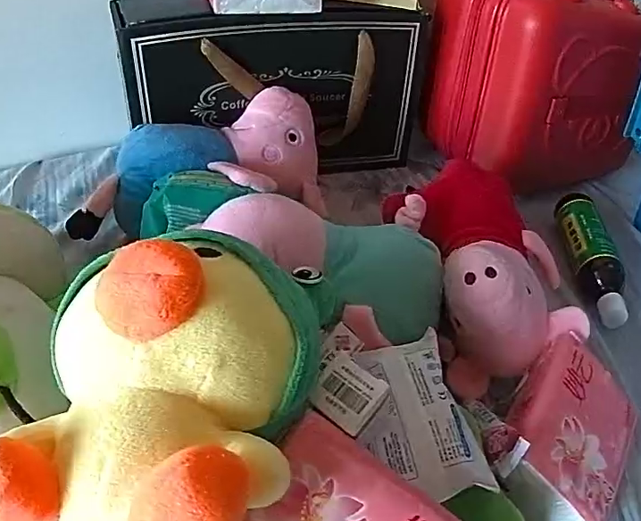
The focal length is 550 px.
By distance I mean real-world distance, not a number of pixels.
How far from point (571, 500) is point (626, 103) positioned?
46.9 centimetres

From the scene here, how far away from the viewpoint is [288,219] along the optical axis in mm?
337

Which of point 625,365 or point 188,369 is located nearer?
point 188,369

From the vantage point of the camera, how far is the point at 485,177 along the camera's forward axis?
44.1 cm

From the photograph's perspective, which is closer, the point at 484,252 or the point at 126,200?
the point at 484,252

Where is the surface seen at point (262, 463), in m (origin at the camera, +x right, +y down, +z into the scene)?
(-0.020, 0.072, 0.186)

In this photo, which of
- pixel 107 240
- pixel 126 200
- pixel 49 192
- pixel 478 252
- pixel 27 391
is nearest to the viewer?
pixel 27 391

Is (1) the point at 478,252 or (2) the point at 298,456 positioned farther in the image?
(1) the point at 478,252

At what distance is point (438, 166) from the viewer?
1.972 feet

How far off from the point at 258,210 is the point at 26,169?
364mm

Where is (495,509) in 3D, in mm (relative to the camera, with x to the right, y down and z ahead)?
(104, 131, 275)

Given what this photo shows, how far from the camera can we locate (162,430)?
177mm

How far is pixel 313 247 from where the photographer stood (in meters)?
0.339

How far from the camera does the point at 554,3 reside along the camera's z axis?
1.416ft

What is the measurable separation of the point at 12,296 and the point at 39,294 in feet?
0.149

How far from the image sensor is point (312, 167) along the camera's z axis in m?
0.485

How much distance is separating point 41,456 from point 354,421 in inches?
5.35

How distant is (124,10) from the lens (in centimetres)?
44.1

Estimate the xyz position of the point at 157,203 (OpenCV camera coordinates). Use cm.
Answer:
(-11.5, -4.4, 38.6)

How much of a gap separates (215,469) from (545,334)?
27.9cm

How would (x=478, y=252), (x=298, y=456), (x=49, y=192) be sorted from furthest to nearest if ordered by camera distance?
(x=49, y=192) → (x=478, y=252) → (x=298, y=456)

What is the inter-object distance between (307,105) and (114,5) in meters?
0.205

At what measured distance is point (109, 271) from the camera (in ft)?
0.686
